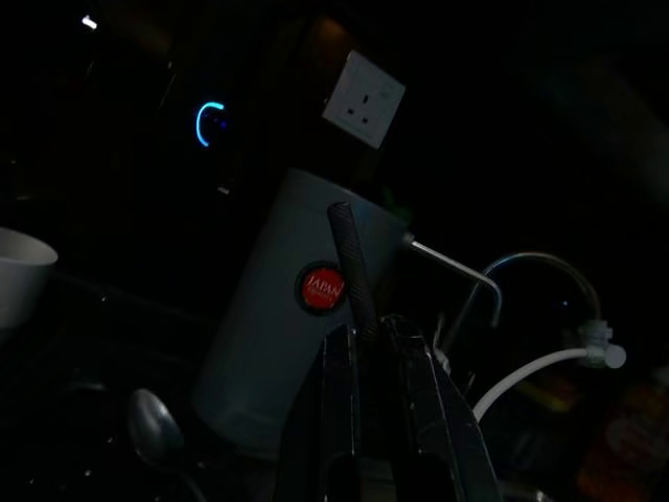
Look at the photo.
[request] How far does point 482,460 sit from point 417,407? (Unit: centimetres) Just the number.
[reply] 1.3
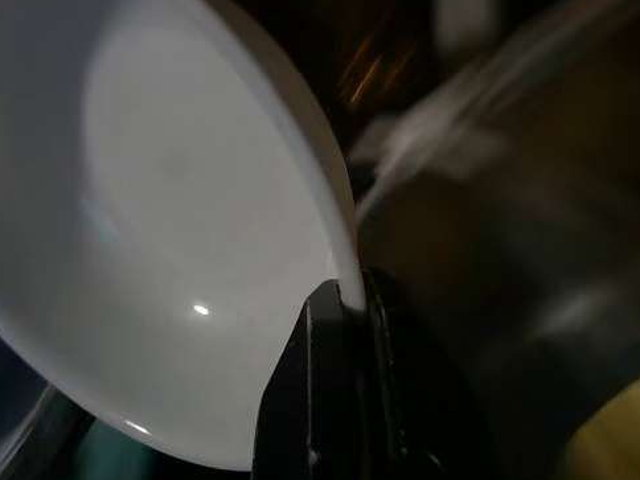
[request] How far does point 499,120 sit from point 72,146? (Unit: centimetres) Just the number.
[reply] 26.0
